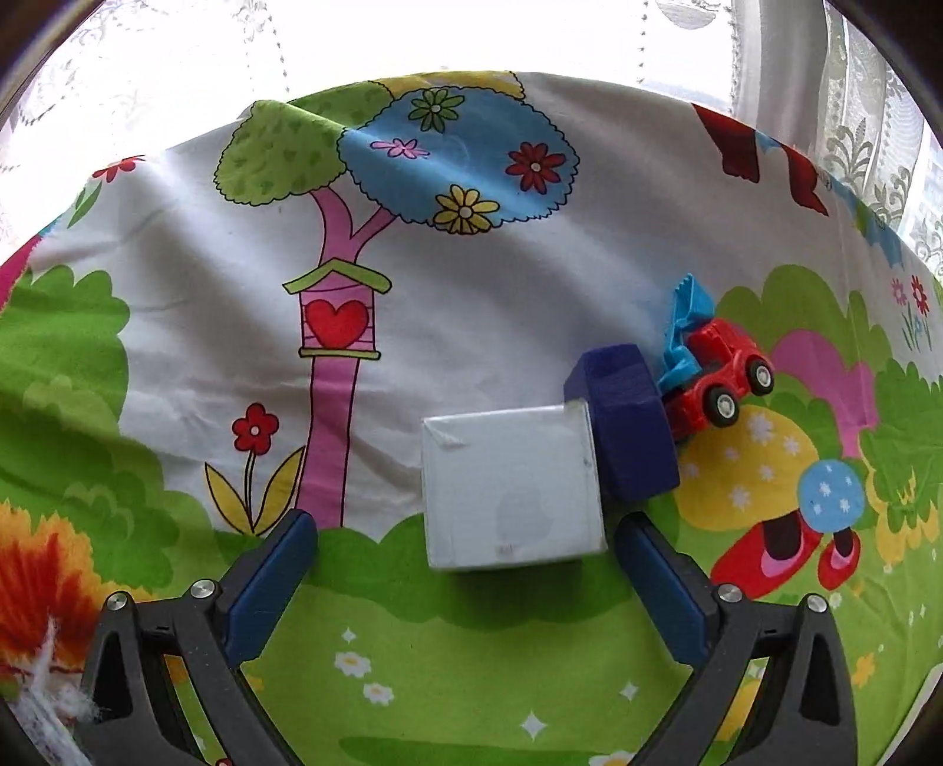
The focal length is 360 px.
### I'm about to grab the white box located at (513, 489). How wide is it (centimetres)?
4.3cm

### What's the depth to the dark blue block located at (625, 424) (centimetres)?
9.9cm

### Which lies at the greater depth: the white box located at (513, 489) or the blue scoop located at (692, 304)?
the blue scoop

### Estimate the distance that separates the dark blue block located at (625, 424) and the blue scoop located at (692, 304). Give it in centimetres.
6.2cm

